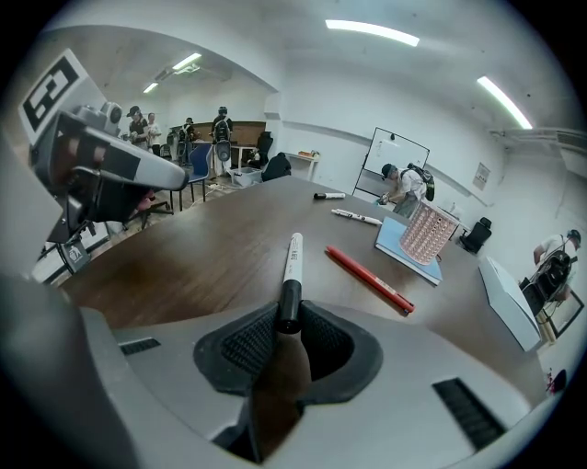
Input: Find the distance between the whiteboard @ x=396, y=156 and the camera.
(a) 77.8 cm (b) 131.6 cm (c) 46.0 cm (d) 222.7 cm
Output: d
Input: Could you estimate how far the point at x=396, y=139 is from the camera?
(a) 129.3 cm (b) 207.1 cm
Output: b
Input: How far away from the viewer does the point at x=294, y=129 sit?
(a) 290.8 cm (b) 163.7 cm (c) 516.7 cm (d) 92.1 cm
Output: a
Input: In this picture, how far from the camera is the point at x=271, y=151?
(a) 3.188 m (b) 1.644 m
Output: a
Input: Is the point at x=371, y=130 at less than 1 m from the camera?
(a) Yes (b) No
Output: b
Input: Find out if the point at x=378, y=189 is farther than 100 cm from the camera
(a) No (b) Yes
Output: b
